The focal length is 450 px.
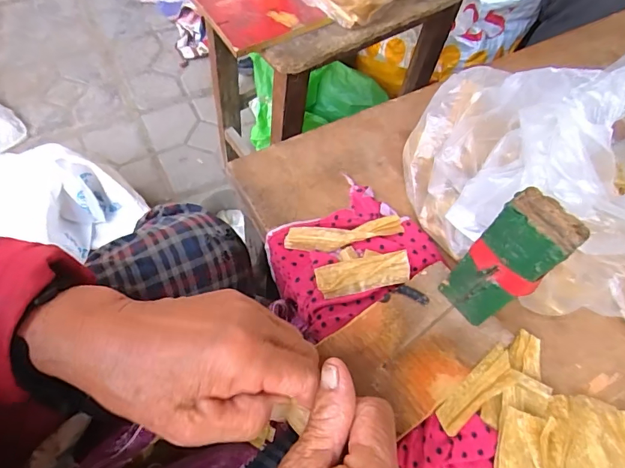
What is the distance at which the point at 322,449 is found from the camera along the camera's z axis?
0.206 metres

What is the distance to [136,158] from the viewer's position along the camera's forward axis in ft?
3.098

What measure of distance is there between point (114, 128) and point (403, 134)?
2.505 ft

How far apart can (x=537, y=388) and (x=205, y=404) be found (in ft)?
0.765

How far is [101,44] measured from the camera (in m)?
1.107

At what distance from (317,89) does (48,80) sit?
2.235 ft

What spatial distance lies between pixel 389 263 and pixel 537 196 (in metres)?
0.125

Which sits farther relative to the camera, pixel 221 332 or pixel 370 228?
pixel 370 228

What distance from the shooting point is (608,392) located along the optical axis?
1.072 feet

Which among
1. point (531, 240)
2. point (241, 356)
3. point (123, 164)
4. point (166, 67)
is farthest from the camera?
point (166, 67)

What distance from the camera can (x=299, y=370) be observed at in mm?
224

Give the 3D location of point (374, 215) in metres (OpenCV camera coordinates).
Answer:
(0.052, -0.015, 0.376)

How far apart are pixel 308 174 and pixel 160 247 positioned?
5.55 inches

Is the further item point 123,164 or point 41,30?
point 41,30

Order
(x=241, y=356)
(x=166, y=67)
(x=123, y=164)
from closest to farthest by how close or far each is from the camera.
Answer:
1. (x=241, y=356)
2. (x=123, y=164)
3. (x=166, y=67)

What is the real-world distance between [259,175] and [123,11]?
3.371 ft

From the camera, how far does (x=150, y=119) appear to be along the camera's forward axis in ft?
3.267

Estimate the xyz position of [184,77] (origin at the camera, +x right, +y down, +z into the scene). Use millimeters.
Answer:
(-307, -374, 1075)

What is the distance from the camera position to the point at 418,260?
1.158 feet

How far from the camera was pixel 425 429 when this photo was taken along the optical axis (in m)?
0.297

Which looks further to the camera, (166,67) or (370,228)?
(166,67)

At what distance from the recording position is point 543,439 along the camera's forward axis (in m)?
0.286

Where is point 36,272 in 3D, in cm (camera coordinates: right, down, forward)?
(-14.2, 2.0, 22.9)
